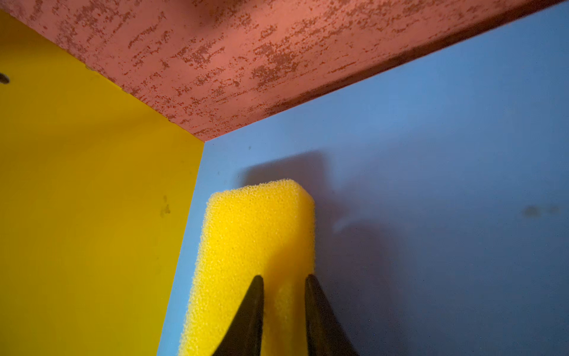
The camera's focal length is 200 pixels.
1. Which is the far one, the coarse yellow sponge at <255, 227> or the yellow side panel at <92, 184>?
Out of the coarse yellow sponge at <255, 227> and the yellow side panel at <92, 184>, the one further from the camera is the yellow side panel.
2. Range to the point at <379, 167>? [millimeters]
The distance from the camera to the point at <379, 167> is 112 mm.
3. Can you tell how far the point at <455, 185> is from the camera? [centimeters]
The estimated depth of the point at <455, 185> from the camera is 9.1 cm.
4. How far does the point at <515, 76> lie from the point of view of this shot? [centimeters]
The distance between the lens and the point at <515, 76> is 9.5 cm.
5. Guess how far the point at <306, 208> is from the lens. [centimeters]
In this image, the depth of the point at <306, 208> is roughly 11.1 cm.
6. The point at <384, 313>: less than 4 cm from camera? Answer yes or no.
No.
